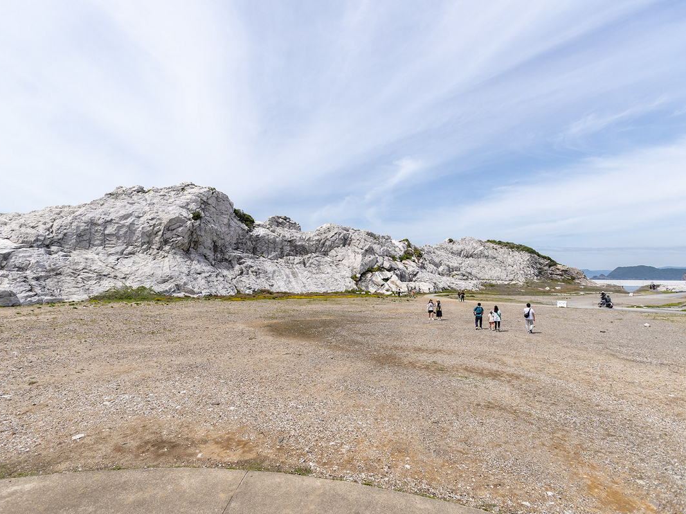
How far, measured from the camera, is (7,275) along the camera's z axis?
4355 cm

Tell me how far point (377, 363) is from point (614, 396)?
29.1 feet

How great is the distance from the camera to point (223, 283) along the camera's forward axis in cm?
6566

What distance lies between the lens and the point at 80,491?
223 inches

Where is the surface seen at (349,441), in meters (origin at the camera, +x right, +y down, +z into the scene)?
(0.14, 4.66, 7.85)

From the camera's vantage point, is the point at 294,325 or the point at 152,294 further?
the point at 152,294

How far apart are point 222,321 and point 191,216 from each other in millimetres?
47599

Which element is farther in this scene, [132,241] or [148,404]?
[132,241]

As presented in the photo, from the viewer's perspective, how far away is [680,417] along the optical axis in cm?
967

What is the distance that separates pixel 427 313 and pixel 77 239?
220 feet

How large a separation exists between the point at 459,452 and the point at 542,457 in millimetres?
1882

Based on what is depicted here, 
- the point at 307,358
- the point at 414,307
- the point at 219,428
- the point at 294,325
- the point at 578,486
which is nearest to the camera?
the point at 578,486

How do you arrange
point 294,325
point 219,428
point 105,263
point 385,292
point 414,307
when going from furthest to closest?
point 385,292 → point 105,263 → point 414,307 → point 294,325 → point 219,428

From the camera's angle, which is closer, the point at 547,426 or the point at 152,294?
the point at 547,426

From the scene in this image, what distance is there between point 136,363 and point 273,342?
754cm

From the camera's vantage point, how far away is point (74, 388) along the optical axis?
11.1m

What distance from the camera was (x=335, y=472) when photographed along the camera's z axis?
21.4 feet

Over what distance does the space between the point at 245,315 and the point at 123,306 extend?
1858 cm

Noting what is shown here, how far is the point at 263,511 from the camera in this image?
5.23m

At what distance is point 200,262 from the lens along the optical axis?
221 feet

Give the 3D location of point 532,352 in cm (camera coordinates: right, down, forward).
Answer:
(1070, 548, 1806)

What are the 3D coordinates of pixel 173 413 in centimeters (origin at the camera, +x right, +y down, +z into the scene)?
(-513, 475, 928)

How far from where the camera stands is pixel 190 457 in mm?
7001
